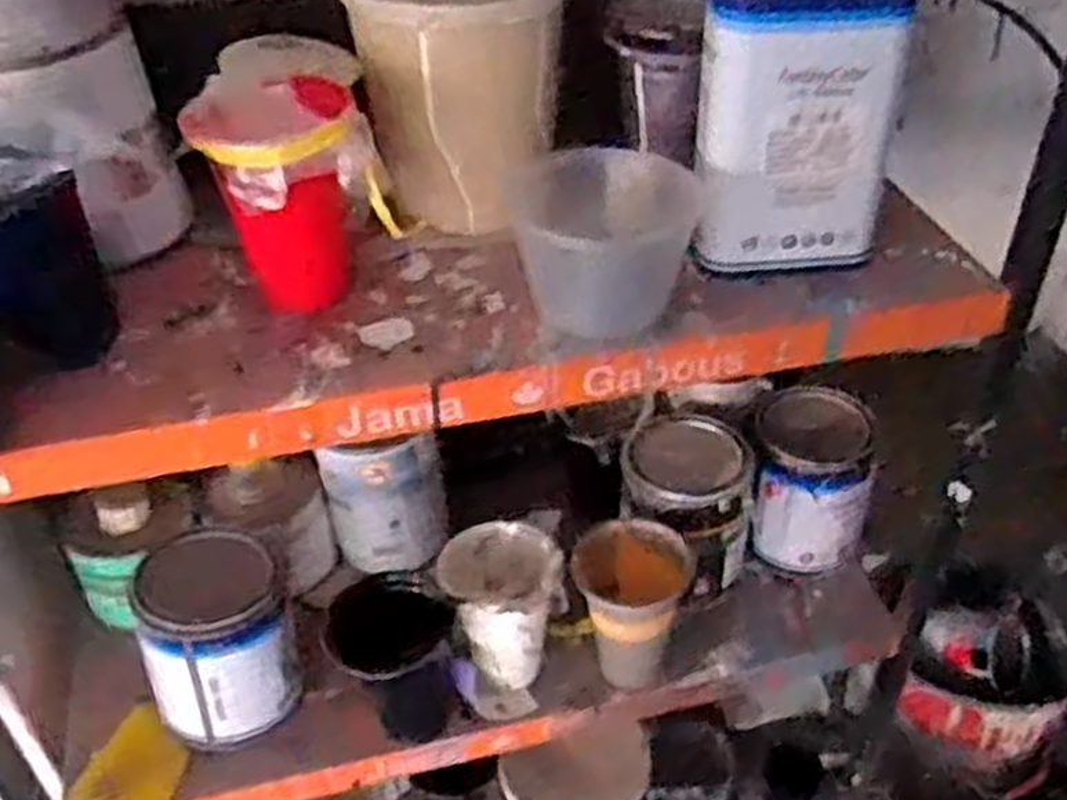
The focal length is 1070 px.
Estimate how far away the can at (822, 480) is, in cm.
93.5
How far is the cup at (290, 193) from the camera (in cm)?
61.9
